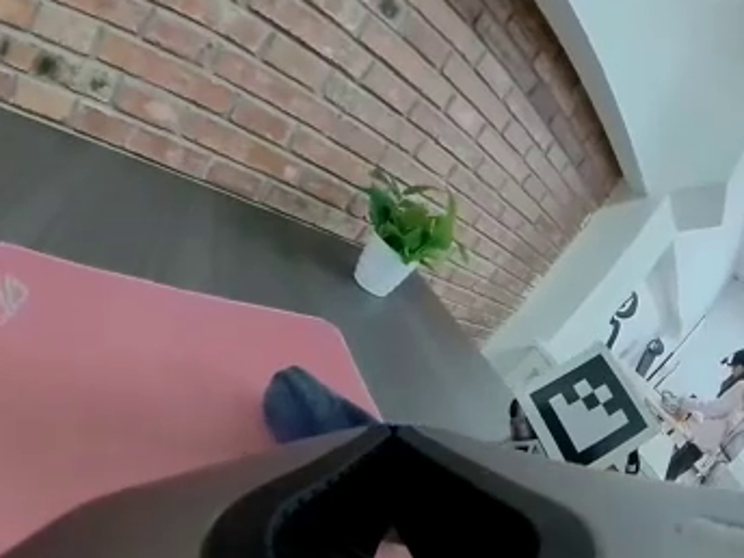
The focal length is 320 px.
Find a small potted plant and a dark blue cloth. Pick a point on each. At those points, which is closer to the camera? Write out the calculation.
Small potted plant: at (412, 232), depth ~ 57.9 cm
Dark blue cloth: at (301, 405), depth ~ 24.0 cm
Depths: 24.0 < 57.9
Closer to the camera: dark blue cloth
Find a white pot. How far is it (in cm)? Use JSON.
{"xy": [381, 267], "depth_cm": 57.0}
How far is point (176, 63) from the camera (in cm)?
40.7
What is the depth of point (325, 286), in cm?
51.7
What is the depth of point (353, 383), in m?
0.364
